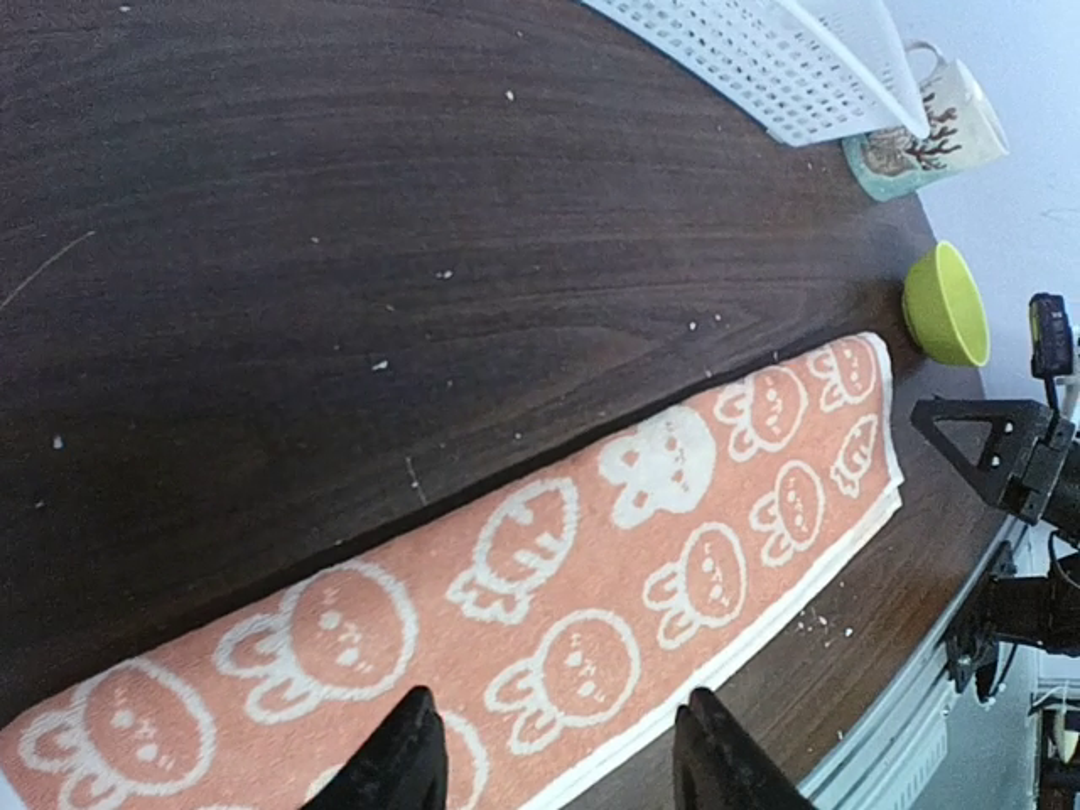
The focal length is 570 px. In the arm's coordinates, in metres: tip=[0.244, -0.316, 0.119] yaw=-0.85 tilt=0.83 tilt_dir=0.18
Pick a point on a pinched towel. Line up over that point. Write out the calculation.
Pinched towel: at (616, 581)
Spot straight below the gripper: (413, 642)
Offset right in the image ≈ 0.083 m
Offset up in the image ≈ 0.022 m
Image right, in the arm's axes = (cos(yaw), sin(yaw)) = (cos(-0.85), sin(-0.85)) = (0.660, -0.751)
Image up, in the arm's axes = (-sin(yaw), cos(yaw)) = (0.751, 0.660)
Move = offset right × image right + offset up × image up = 0.083 × (0.660, -0.751) + 0.022 × (0.751, 0.660) = (0.071, -0.048) m
New position = tip + move = (0.244, -0.316) + (0.071, -0.048) = (0.315, -0.364) m
Distance to move = √(0.071² + (-0.048)²) = 0.086 m
Already lined up (within 0.02 m)? 0.086 ≥ 0.02, so no
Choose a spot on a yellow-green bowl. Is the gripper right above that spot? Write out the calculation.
Yellow-green bowl: at (942, 302)
Spot straight below the gripper: (413, 642)
Offset right in the image ≈ 0.372 m
Offset up in the image ≈ 0.213 m
Image right, in the arm's axes = (cos(yaw), sin(yaw)) = (cos(-0.85), sin(-0.85)) = (0.660, -0.751)
Image up, in the arm's axes = (-sin(yaw), cos(yaw)) = (0.751, 0.660)
Move = offset right × image right + offset up × image up = 0.372 × (0.660, -0.751) + 0.213 × (0.751, 0.660) = (0.405, -0.139) m
New position = tip + move = (0.244, -0.316) + (0.405, -0.139) = (0.649, -0.455) m
Distance to move = √(0.405² + (-0.139)²) = 0.428 m
Lined up (within 0.02 m)? 0.428 ≥ 0.02, so no
